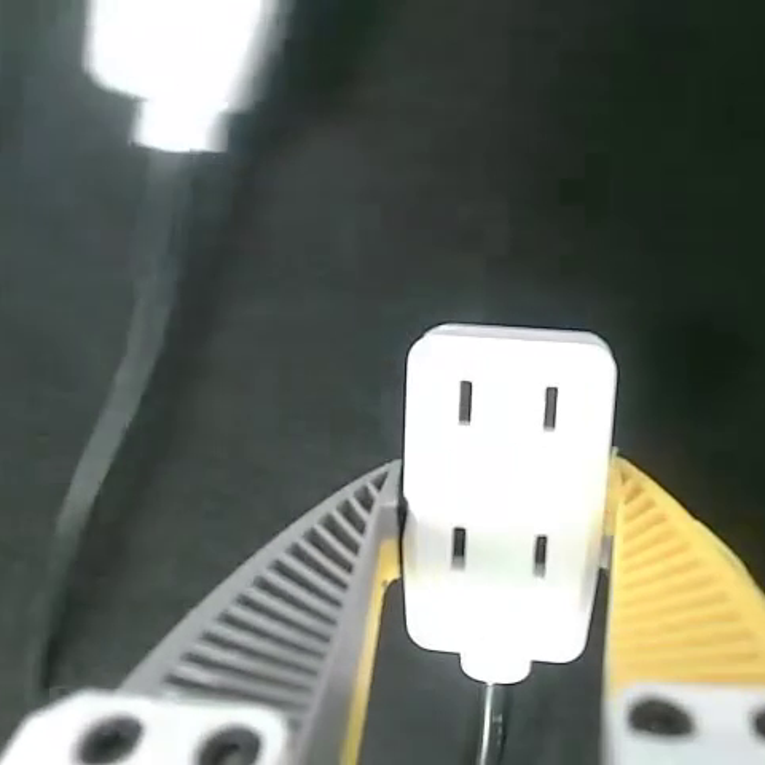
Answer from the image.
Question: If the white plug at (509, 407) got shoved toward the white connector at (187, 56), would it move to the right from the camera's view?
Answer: No

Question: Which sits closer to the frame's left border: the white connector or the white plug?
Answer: The white connector

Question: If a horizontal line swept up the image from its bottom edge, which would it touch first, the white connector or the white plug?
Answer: The white plug

